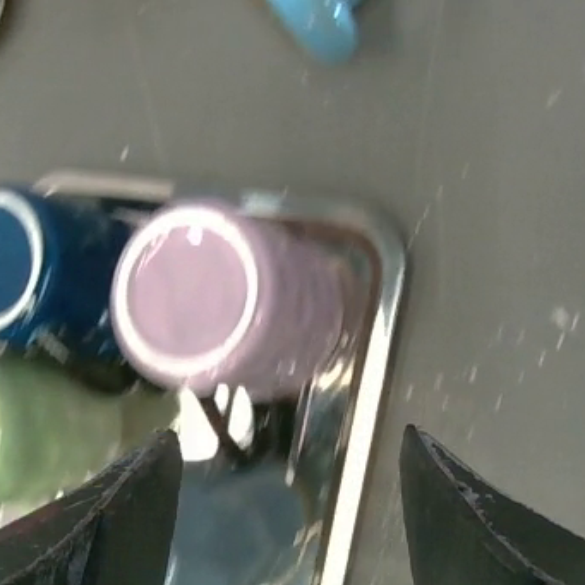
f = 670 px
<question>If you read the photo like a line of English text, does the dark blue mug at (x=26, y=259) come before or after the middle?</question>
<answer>before</answer>
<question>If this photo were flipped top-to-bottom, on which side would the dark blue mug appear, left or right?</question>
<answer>left</answer>
